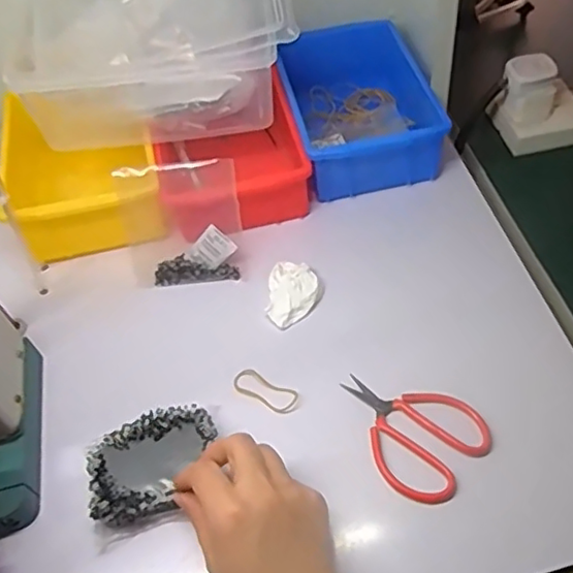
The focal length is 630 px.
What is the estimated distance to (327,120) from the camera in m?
0.672

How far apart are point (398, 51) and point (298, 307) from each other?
32.8 cm

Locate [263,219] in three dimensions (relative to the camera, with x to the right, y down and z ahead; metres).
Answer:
(-0.020, -0.061, 0.595)

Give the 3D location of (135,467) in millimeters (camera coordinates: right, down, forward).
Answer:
(-105, 127, 439)

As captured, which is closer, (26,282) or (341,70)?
(26,282)

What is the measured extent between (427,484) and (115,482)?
0.216 meters

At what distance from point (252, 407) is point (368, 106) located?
1.243 feet

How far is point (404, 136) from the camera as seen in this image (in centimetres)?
56.6

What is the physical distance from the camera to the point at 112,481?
0.432 m

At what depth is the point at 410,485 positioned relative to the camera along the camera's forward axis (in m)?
0.422

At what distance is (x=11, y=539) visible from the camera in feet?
1.426

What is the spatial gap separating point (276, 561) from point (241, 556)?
0.066 feet

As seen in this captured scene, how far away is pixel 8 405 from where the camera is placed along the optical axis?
1.485 ft

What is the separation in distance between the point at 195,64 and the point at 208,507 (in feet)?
1.213

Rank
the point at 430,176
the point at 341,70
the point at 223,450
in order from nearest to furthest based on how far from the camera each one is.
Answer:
1. the point at 223,450
2. the point at 430,176
3. the point at 341,70

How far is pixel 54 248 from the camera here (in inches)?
22.81

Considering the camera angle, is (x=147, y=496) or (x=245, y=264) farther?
(x=245, y=264)

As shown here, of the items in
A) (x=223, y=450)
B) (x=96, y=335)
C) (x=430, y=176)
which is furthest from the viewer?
(x=430, y=176)

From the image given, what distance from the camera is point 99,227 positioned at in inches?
22.68

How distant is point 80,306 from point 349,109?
1.142 ft

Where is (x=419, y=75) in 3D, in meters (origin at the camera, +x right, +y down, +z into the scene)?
(0.145, -0.225, 0.686)

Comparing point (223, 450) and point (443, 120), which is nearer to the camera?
point (223, 450)

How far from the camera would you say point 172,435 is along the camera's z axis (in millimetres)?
454
